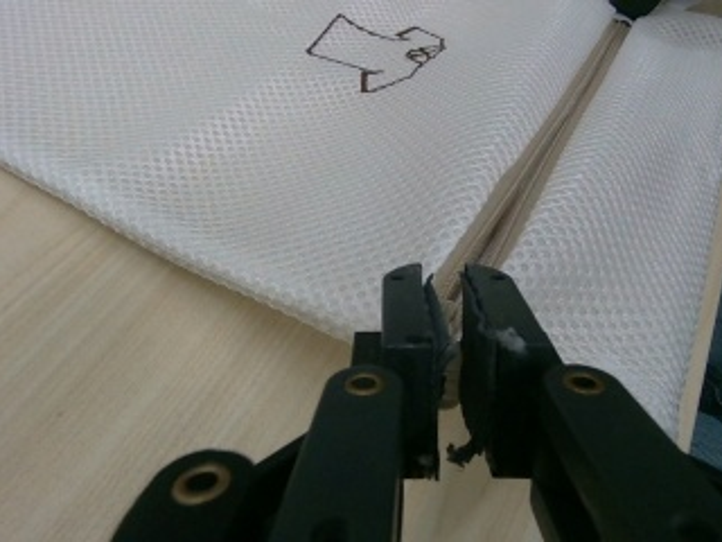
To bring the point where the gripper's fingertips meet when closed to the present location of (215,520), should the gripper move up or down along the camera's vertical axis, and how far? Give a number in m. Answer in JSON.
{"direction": "down", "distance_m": 0.019}

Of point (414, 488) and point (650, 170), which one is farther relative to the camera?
point (650, 170)

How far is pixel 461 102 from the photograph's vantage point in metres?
0.236

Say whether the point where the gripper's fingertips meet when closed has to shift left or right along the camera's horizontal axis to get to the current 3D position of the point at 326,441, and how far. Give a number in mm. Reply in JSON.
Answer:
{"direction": "left", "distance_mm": 24}

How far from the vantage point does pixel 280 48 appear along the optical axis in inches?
9.62

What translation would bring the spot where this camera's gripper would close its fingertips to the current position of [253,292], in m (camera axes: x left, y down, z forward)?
(0.055, 0.000, 0.058)

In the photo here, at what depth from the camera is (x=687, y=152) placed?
21.9 centimetres

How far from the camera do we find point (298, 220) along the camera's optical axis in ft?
0.637

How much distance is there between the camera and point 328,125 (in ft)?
0.728

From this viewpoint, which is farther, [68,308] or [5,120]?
[5,120]

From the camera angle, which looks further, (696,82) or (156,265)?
(696,82)

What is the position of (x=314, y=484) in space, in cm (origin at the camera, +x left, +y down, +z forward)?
(0.5, 2.3, 5.4)

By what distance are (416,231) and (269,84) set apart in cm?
10.5

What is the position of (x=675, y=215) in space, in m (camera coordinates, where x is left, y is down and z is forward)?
(-0.131, -0.023, 0.191)

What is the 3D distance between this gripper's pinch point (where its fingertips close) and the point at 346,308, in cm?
5.7

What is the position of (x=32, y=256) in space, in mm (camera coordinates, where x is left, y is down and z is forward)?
(114, -5, 180)

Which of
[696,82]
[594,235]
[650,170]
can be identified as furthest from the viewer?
[696,82]

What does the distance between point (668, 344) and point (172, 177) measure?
19.2 centimetres

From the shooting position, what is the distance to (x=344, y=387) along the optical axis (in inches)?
2.82

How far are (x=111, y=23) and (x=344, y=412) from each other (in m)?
0.250

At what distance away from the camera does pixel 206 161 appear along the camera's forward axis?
20.6 centimetres

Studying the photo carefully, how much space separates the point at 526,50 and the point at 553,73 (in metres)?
0.022

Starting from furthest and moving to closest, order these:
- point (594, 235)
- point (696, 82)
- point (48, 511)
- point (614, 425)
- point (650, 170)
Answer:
point (696, 82) → point (650, 170) → point (594, 235) → point (48, 511) → point (614, 425)

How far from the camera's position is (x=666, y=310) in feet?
0.524

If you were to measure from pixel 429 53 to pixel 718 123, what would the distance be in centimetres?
15.4

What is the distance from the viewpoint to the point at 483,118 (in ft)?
0.740

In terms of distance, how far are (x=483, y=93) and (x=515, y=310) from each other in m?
0.182
